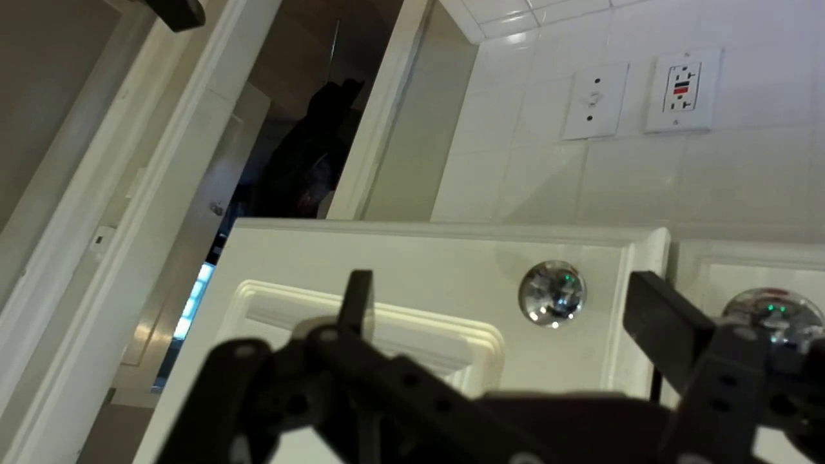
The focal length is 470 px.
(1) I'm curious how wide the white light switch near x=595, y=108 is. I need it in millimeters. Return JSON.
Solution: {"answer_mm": 72}
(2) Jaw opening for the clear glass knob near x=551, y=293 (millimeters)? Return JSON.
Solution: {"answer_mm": 29}
